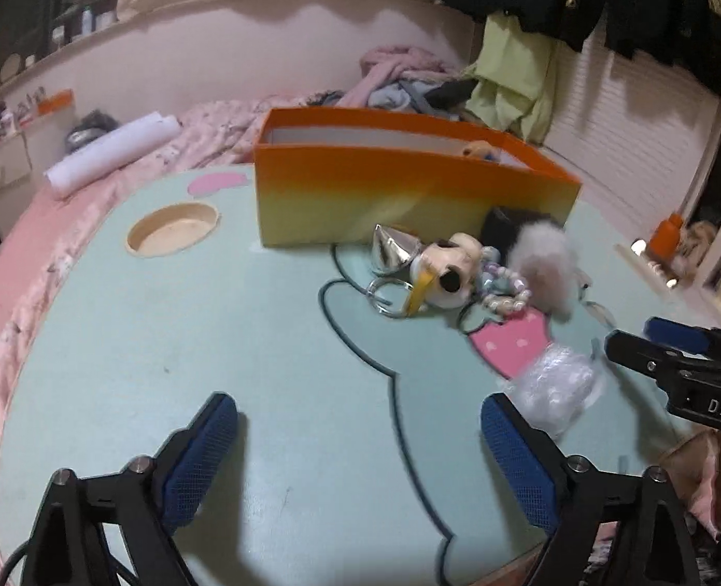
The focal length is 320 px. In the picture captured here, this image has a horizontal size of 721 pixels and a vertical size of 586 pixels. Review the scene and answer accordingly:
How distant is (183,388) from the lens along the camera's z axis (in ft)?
0.392

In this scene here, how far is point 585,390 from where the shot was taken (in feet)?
0.324

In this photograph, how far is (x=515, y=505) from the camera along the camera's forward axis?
3.67 inches

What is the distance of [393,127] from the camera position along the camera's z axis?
271 mm

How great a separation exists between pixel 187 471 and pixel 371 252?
16.2 centimetres

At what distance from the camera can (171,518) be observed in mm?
52

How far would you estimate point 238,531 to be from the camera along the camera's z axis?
81 millimetres

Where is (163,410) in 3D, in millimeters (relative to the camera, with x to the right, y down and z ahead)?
(-84, 49, 110)

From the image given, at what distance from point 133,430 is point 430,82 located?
1195mm

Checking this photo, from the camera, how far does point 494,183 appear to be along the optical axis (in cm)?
18.8

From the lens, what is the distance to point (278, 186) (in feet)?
0.555

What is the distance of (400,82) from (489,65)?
0.324 m

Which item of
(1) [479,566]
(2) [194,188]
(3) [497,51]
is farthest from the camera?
(3) [497,51]

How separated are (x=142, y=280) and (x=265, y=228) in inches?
3.39

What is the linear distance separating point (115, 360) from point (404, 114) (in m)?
0.294

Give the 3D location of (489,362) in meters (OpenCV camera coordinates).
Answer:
(0.063, 0.034, 0.146)

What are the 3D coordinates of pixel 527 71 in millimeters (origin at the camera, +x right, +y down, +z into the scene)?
(545, -734, 758)

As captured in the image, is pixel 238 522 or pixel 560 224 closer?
pixel 238 522

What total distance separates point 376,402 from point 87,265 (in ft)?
0.731

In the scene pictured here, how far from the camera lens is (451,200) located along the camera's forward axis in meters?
0.193

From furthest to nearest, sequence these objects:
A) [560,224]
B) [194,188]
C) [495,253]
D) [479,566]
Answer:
[194,188]
[560,224]
[495,253]
[479,566]

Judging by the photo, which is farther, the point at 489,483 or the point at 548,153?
the point at 548,153

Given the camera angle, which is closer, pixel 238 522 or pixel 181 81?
pixel 238 522
